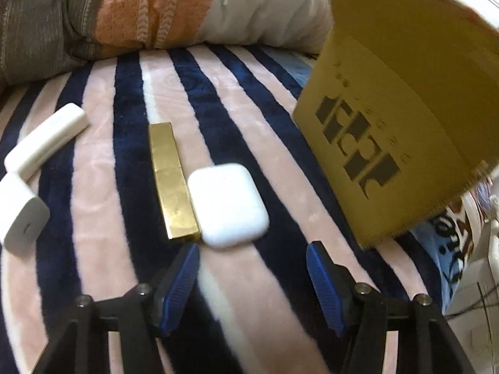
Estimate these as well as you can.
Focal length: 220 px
Q1. Planning a pinch grasp: is the gold bar-shaped case near 172,179 narrower than the 2 inches finger gap?
A1. Yep

